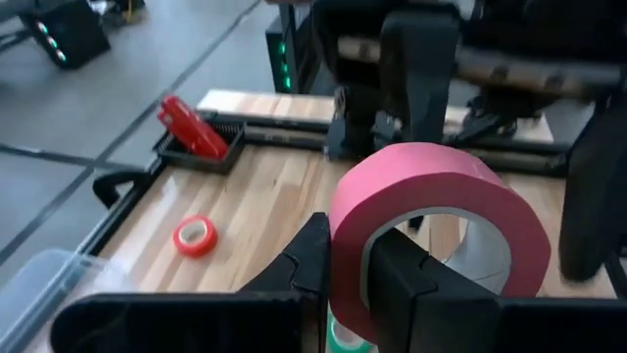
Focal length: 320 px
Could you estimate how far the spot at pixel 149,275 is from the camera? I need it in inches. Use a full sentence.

From the viewpoint of this photo, the spot at pixel 149,275 is 18.4 in away.

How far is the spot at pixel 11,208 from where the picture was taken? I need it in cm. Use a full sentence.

The depth of the spot at pixel 11,208 is 179.2 cm.

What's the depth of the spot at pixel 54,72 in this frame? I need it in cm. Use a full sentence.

The spot at pixel 54,72 lies at roughly 295.1 cm from the camera.

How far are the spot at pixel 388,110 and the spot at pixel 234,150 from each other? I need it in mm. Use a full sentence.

The spot at pixel 388,110 and the spot at pixel 234,150 sit about 478 mm from each other.

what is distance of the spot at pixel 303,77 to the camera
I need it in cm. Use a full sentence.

From the lens, the spot at pixel 303,77 is about 204.7 cm away.

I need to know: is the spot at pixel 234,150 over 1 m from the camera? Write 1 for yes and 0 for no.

0

